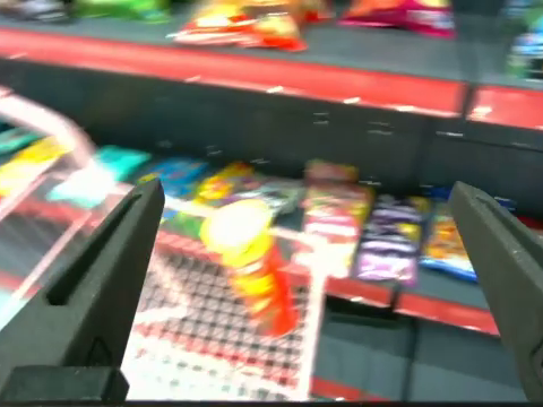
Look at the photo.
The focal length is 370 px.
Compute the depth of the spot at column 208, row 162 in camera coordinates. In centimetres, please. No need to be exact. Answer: 98
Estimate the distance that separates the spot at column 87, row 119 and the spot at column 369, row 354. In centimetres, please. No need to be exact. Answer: 103
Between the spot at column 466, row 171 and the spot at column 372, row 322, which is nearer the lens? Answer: spot at column 466, row 171
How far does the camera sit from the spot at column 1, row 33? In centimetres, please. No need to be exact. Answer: 62
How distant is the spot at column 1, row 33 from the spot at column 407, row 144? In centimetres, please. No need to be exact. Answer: 78
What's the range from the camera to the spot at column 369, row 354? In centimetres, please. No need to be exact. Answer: 99
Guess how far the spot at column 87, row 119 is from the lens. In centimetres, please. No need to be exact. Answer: 106
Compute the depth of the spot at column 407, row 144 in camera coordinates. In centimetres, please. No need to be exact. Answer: 80
